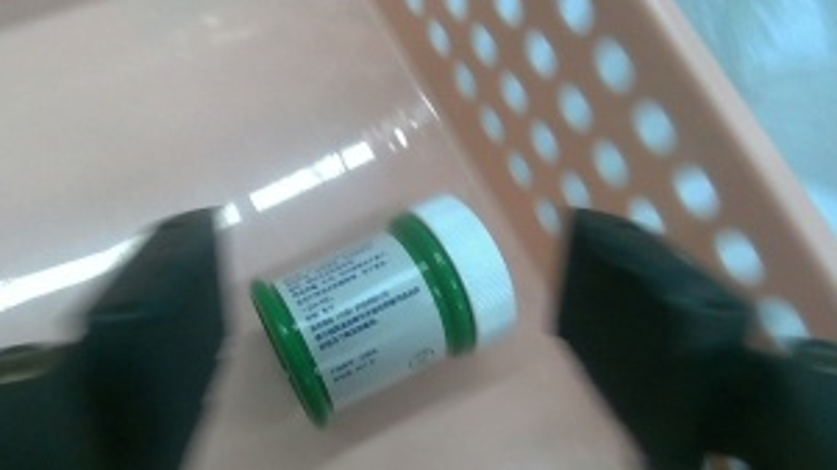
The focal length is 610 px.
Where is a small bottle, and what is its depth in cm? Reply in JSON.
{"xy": [404, 301], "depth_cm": 14.4}
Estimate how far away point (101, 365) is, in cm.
7.6
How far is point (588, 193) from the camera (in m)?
0.145
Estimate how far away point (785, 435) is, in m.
0.066
